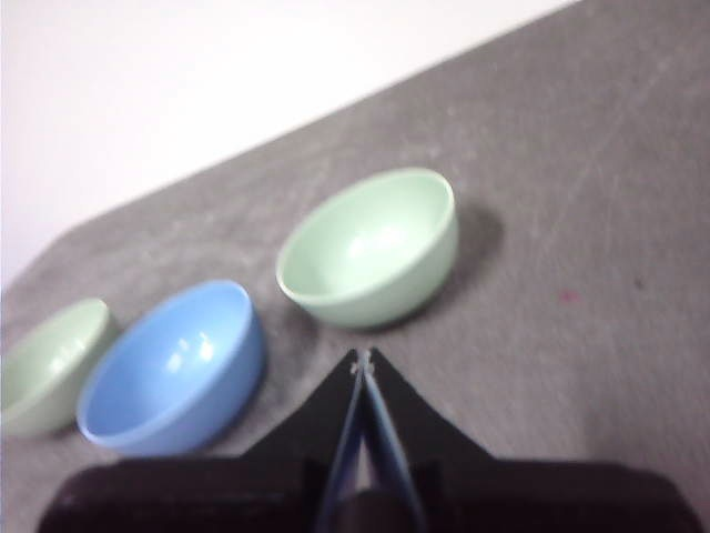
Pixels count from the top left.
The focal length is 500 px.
The blue bowl at (x=174, y=364) lies ahead of the gripper tips, along the gripper axis, by 9.1 inches.
To bring the tool in line with the blue bowl at (x=174, y=364), nudge it left.
In my own camera frame, to point at the blue bowl at (x=174, y=364) I have to go down.
